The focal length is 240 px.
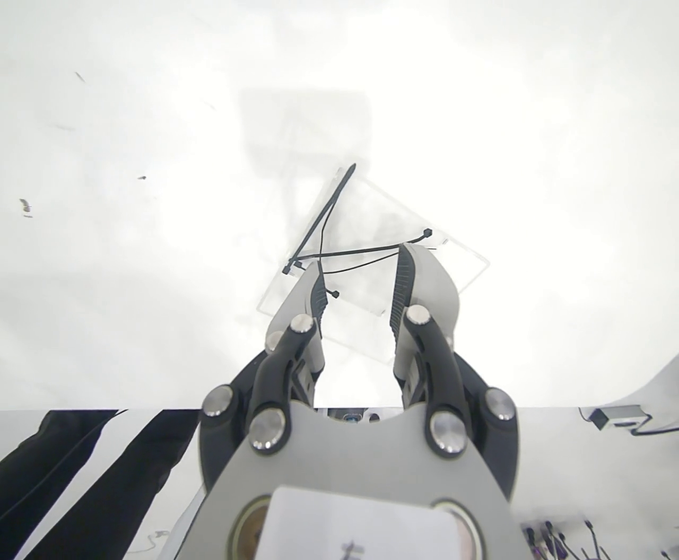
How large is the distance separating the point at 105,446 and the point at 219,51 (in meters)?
2.28

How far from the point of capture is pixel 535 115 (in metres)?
0.13

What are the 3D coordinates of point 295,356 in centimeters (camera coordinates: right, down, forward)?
(-2.1, 3.1, 7.7)

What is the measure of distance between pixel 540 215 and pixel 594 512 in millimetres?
4224

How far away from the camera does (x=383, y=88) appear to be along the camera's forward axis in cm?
11.9

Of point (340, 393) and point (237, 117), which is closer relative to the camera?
point (237, 117)

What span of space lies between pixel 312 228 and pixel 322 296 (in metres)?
0.05

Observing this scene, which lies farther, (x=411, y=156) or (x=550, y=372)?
(x=550, y=372)

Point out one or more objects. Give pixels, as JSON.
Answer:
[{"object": "clear plastic sheet", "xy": [461, 264]}]

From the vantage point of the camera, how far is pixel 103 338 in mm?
192

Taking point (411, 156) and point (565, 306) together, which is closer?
point (411, 156)

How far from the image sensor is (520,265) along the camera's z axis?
0.570ft

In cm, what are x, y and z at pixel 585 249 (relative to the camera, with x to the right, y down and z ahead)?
(16.1, -0.9, 16.9)

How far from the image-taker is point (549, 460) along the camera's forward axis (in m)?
1.77

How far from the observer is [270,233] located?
15.4cm

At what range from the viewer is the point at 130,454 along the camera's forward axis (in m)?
0.66

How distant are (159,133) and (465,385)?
182 millimetres

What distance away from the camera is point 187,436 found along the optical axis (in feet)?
2.62
